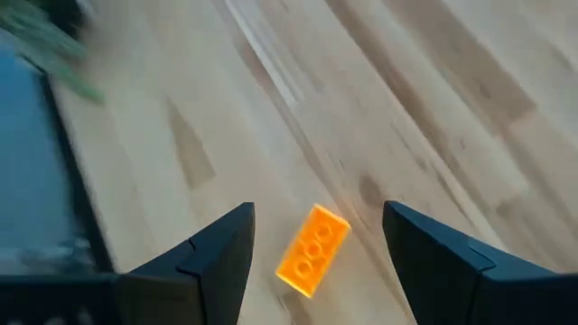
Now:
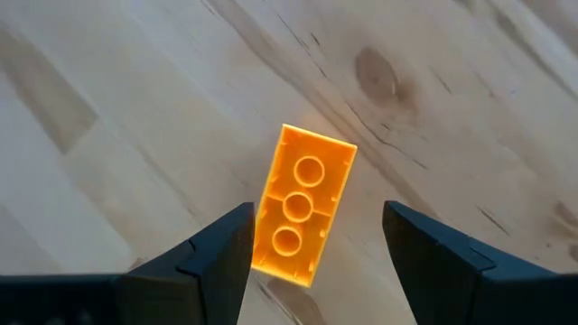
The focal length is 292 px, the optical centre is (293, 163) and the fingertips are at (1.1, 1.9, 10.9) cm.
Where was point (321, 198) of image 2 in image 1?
[326, 249]
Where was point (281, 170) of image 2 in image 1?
[310, 227]
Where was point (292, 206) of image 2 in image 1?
[311, 248]
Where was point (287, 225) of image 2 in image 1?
[306, 260]
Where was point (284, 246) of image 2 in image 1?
[302, 269]
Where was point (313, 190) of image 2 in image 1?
[323, 245]
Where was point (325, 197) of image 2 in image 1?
[328, 249]
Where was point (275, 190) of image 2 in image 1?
[303, 239]
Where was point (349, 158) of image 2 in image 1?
[345, 231]
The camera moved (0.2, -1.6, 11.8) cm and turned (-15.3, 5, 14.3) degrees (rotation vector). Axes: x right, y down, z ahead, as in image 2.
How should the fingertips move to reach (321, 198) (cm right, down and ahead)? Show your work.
In image 1: (326, 249)
Lens distortion: small
With the camera's turn undone = (326, 249) rotated by (15.3, -5, -14.3) degrees = (310, 162)
Shift in y = 162 − 198 = -36 px
Pixels from centre = 162 − 163 = -1 px
Depth = (focal length × move down − pixels from centre × move ahead) ÷ shift = (292 × (-1.6) − (-1) × 11.8) ÷ (-36) = (-467.2 − (-11.8)) ÷ (-36) = -455.4 ÷ (-36) = 12.6 cm
Right of the camera = (x − centre x) × depth ÷ focal length = (321 − 293) × 12.6 ÷ 292 = 1.2 cm
Down from the camera = (y − centre y) × depth ÷ focal length = (198 − 163) × 12.6 ÷ 292 = 1.5 cm
Offset = (right, down, depth) − fingertips = (1.2, 1.5, 12.6) − (1.1, 1.9, 10.9) = (0.1, -0.4, 1.7) cm
Between the fingers? no
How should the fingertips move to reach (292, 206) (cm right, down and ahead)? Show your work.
In image 1: (311, 248)
Lens distortion: small
With the camera's turn undone = (311, 248) rotated by (15.3, -5, -14.3) degrees = (296, 165)
Shift in y = 165 − 206 = -41 px
Pixels from centre = 165 − 163 = 2 px
Depth = (focal length × move down − pixels from centre × move ahead) ÷ shift = (292 × (-1.6) − 2 × 11.8) ÷ (-41) = (-467.2 − 23.6) ÷ (-41) = -490.8 ÷ (-41) = 12.0 cm
Right of the camera = (x − centre x) × depth ÷ focal length = (292 − 293) × 12.0 ÷ 292 = 0.0 cm
Down from the camera = (y − centre y) × depth ÷ focal length = (206 − 163) × 12.0 ÷ 292 = 1.8 cm
Offset = (right, down, depth) − fingertips = (0.0, 1.8, 12.0) − (1.1, 1.9, 10.9) = (-1.1, -0.1, 1.1) cm
Between the fingers? maybe
